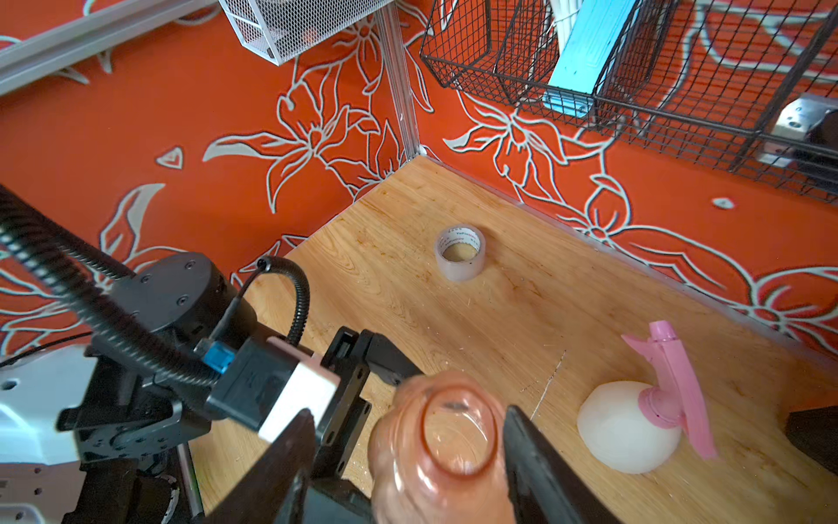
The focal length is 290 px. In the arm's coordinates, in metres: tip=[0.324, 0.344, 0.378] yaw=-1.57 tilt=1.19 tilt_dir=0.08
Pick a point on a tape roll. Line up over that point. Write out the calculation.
Tape roll: pixel (461, 270)
Where the gripper would land: (465, 501)
Gap right in the picture ≈ 0.027 m
Gap up in the picture ≈ 0.302 m
Picture right, in the arm's axes = (cos(yaw), sin(yaw)) = (cos(-1.57), sin(-1.57)) = (0.001, -1.000)
Picture up, in the arm's axes = (-sin(yaw), cos(yaw)) = (1.000, 0.001)
Move = gap right × picture right + gap up × picture up = 0.027 × (0.001, -1.000) + 0.302 × (1.000, 0.001) = (0.302, -0.027) m
Target = tip + move = (0.324, 0.344) + (0.302, -0.027) = (0.626, 0.317) m
Length of the move = √(0.302² + (-0.027)²) = 0.303 m
Already lined up (within 0.02 m)? 0.303 ≥ 0.02, so no
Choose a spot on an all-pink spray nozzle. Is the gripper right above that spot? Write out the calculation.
All-pink spray nozzle: pixel (673, 406)
Where the gripper would land: (465, 501)
Gap right in the picture ≈ 0.182 m
Gap up in the picture ≈ 0.049 m
Picture right, in the arm's axes = (cos(yaw), sin(yaw)) = (cos(-1.57), sin(-1.57)) = (0.001, -1.000)
Picture up, in the arm's axes = (-sin(yaw), cos(yaw)) = (1.000, 0.001)
Move = gap right × picture right + gap up × picture up = 0.182 × (0.001, -1.000) + 0.049 × (1.000, 0.001) = (0.049, -0.182) m
Target = tip + move = (0.324, 0.344) + (0.049, -0.182) = (0.373, 0.162) m
Length of the move = √(0.049² + (-0.182)²) = 0.188 m
Lined up (within 0.02 m)? 0.188 ≥ 0.02, so no
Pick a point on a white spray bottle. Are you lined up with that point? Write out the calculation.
White spray bottle: pixel (633, 415)
Where the gripper would land: (465, 501)
Gap right in the picture ≈ 0.169 m
Gap up in the picture ≈ 0.054 m
Picture right, in the arm's axes = (cos(yaw), sin(yaw)) = (cos(-1.57), sin(-1.57)) = (0.001, -1.000)
Picture up, in the arm's axes = (-sin(yaw), cos(yaw)) = (1.000, 0.001)
Move = gap right × picture right + gap up × picture up = 0.169 × (0.001, -1.000) + 0.054 × (1.000, 0.001) = (0.054, -0.169) m
Target = tip + move = (0.324, 0.344) + (0.054, -0.169) = (0.378, 0.175) m
Length of the move = √(0.054² + (-0.169)²) = 0.177 m
Lined up (within 0.02 m)? 0.177 ≥ 0.02, so no
